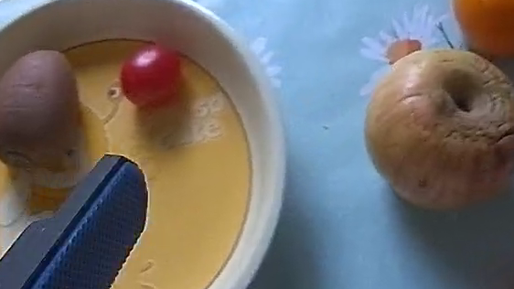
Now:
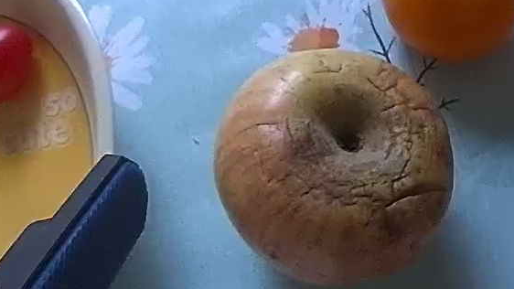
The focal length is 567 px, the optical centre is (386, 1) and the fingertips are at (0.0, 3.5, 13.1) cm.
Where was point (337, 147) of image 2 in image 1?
[457, 108]
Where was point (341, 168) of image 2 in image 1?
[466, 119]
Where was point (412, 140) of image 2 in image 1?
[504, 101]
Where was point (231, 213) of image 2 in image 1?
[382, 165]
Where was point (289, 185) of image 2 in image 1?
[437, 131]
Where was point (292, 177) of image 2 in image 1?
[438, 126]
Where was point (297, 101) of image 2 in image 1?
[433, 79]
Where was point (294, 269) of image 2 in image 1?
[437, 191]
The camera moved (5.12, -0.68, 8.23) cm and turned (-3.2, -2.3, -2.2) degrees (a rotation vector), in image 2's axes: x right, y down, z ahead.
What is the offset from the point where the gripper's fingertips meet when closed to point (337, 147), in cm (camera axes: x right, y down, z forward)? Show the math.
In image 1: (457, 108)
Lens distortion: small
Corrected for the turn = (457, 108) rotated by (3.2, 2.3, 2.2) degrees = (476, 79)
Disparity in x = 476 − 337 = 139 px
Pixels from centre = 476 − 386 = 90 px
Depth = (focal length × move right − pixels from centre × move ahead) / disparity = (567 × 5.12 − 90 × 8.23) / 139 = (2903.04 − 740.7) / 139 = 2162.34 / 139 = 15.6 cm
Right of the camera = (x − centre x) × depth / focal length = (337 − 386) × 15.6 / 567 = -1.3 cm
Down from the camera = (y − centre y) × depth / focal length = (147 − 1) × 15.6 / 567 = 4.0 cm
Offset = (right, down, depth) − fingertips = (-1.3, 4.0, 15.6) − (0.0, 3.5, 13.1) = (-1.3, 0.5, 2.5) cm
Is that point where the fingertips would close? no
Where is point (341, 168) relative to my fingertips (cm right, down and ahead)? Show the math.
In image 1: (466, 119)
Lens distortion: small
Corrected for the turn = (466, 119) rotated by (3.2, 2.3, 2.2) degrees = (484, 90)
Disparity in x = 484 − 341 = 143 px
Pixels from centre = 484 − 386 = 98 px
Depth = (focal length × move right − pixels from centre × move ahead) / disparity = (567 × 5.12 − 98 × 8.23) / 143 = (2903.04 − 806.54) / 143 = 2096.5 / 143 = 14.7 cm
Right of the camera = (x − centre x) × depth / focal length = (341 − 386) × 14.7 / 567 = -1.2 cm
Down from the camera = (y − centre y) × depth / focal length = (168 − 1) × 14.7 / 567 = 4.3 cm
Offset = (right, down, depth) − fingertips = (-1.2, 4.3, 14.7) − (0.0, 3.5, 13.1) = (-1.2, 0.8, 1.6) cm
Is that point where the fingertips would close? maybe
